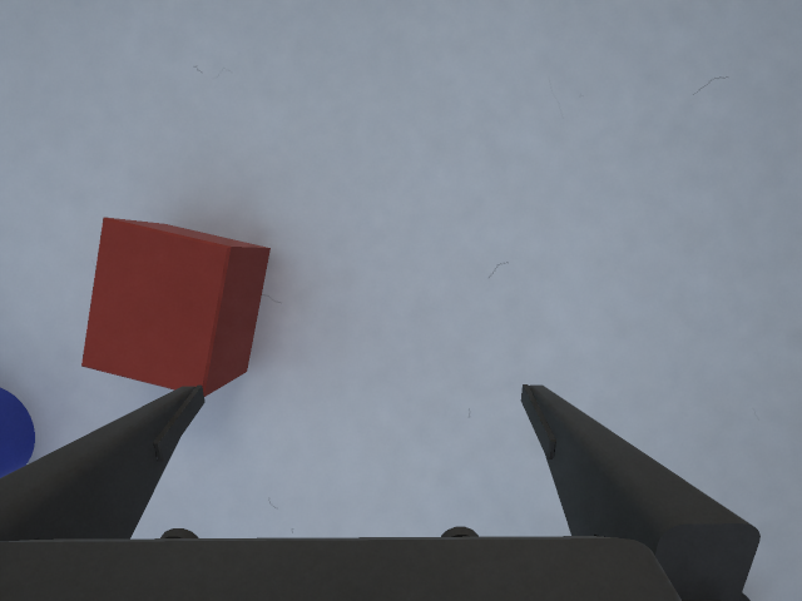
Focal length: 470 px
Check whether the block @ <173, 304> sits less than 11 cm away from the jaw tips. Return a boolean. true
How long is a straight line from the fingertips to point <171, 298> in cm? approximately 6.7 cm
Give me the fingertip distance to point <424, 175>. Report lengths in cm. approximately 8.1 cm
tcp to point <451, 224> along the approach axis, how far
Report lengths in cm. approximately 5.4 cm
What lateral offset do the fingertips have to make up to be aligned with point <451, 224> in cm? right: 2.9 cm
